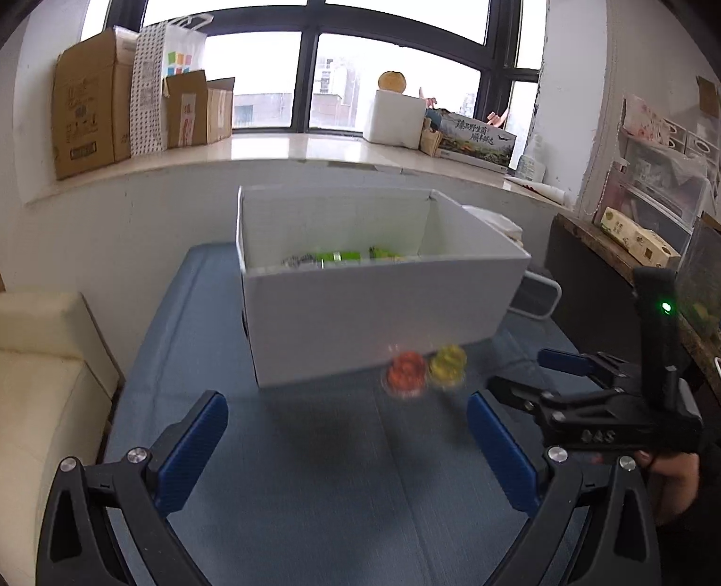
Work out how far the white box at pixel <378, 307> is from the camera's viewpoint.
230 millimeters
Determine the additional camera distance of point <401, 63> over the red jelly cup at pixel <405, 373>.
572 millimeters
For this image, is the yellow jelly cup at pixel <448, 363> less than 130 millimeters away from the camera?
no
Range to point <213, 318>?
299 millimeters
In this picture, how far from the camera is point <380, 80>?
744 millimeters
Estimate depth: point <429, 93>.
850 millimeters
